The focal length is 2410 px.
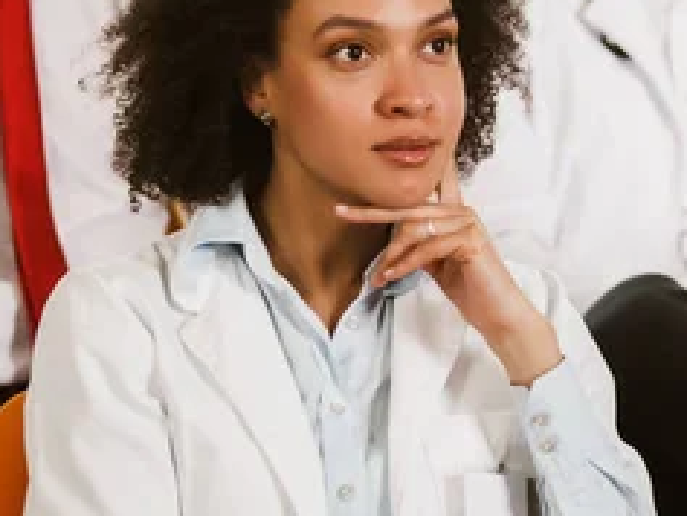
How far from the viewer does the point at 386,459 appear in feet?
6.87

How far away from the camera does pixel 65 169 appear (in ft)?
10.4

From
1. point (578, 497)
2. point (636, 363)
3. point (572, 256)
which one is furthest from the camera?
point (572, 256)

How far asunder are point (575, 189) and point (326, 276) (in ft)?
4.07

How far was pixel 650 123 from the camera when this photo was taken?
340 cm

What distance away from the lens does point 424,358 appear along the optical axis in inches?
83.4

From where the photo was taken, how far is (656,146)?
3.40m

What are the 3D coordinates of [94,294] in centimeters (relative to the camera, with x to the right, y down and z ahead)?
(-21, 3, 209)

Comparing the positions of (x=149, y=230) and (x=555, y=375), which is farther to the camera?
(x=149, y=230)

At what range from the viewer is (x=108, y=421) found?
79.9 inches

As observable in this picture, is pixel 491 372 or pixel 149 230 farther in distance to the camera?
pixel 149 230

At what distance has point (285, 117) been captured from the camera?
7.05 feet

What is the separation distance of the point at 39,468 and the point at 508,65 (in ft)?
2.03

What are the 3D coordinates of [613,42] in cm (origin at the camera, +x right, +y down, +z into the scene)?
(38, -31, 340)

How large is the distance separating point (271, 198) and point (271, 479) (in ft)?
0.97

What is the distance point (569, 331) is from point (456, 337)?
0.10 metres

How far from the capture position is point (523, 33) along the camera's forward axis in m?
2.33

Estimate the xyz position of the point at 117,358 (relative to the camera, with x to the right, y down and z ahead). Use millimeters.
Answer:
(-190, 84, 2055)

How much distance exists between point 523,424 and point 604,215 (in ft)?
4.42

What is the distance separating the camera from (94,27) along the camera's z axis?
3.24 m

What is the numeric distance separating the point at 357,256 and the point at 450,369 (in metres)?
0.14

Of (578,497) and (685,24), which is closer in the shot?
(578,497)

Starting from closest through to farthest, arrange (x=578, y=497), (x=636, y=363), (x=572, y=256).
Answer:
(x=578, y=497) → (x=636, y=363) → (x=572, y=256)
